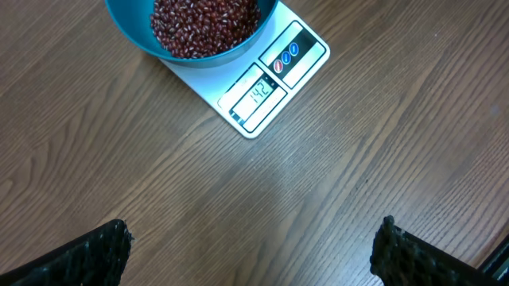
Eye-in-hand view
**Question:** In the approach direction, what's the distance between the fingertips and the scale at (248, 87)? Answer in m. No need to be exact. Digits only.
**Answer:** 0.24

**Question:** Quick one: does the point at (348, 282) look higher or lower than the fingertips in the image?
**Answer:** Lower

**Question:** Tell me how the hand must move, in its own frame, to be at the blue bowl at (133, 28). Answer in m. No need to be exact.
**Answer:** left 0.12, then up 0.06, then forward 0.21

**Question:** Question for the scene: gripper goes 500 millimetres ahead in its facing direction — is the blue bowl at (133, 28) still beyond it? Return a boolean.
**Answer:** False

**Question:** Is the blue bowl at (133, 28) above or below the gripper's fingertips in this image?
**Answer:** Above

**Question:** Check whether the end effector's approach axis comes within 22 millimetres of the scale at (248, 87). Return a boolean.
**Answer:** True

